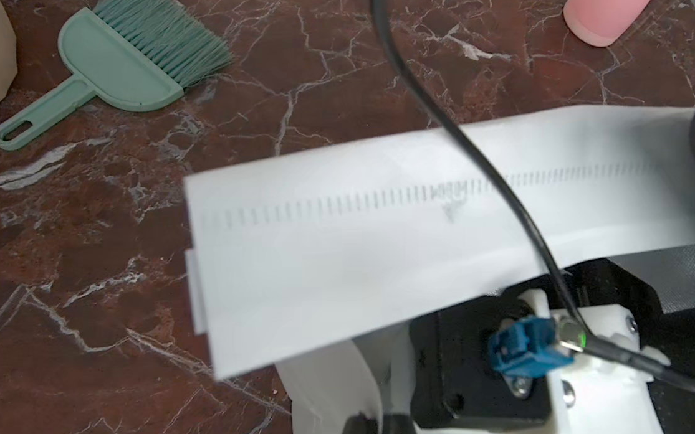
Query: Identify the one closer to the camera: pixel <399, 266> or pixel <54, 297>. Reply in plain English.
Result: Should be pixel <399, 266>.
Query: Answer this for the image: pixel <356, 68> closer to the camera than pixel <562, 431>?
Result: no
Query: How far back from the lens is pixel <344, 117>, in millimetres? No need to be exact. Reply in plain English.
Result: 426 millimetres, roughly.
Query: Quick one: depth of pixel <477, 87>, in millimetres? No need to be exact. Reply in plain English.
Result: 472 millimetres from the camera.
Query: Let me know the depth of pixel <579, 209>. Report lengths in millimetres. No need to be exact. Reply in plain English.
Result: Looks like 102 millimetres.
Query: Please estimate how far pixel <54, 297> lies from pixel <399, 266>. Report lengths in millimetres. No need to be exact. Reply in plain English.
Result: Best guess: 327 millimetres.
